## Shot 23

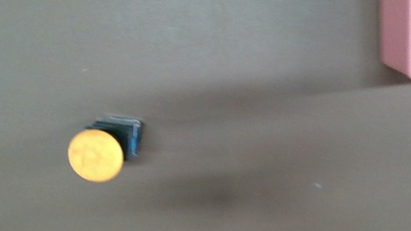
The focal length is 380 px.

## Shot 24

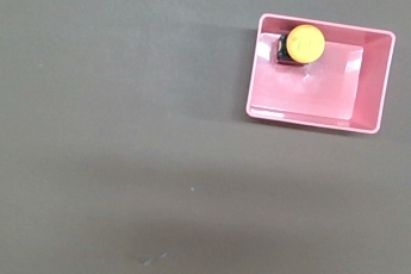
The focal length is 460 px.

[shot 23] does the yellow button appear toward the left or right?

Left

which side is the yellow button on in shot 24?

Right

